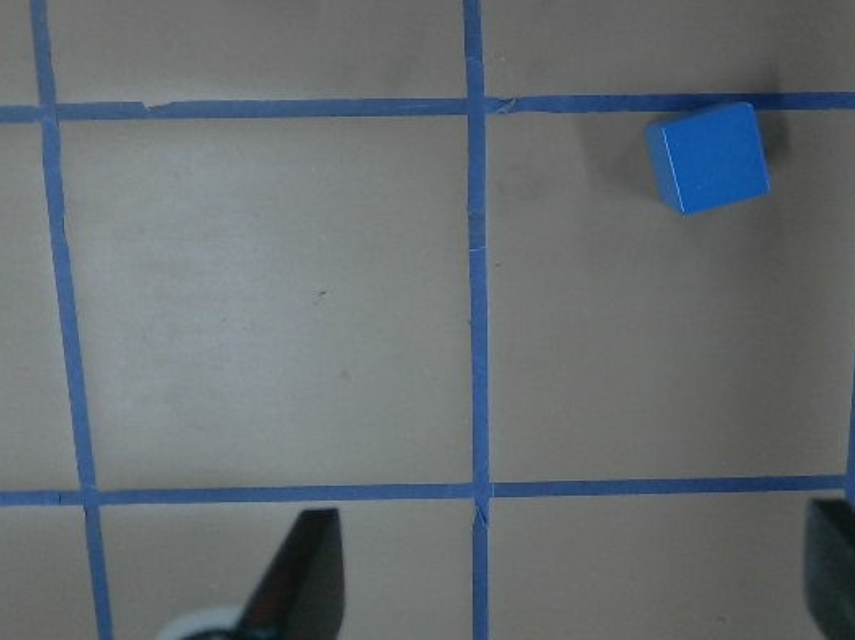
Relative to the gripper, is the blue block at x=708, y=155 on the left? Write 1 for yes and 0 for no.

0

How far in the gripper's pointing direction does the blue block at x=708, y=155 lie beyond the fingertips? A rough figure will do.

25 cm

Tool frame: the blue block at x=708, y=155's up/down offset from the tool axis? A rough figure will do.

up 8 cm

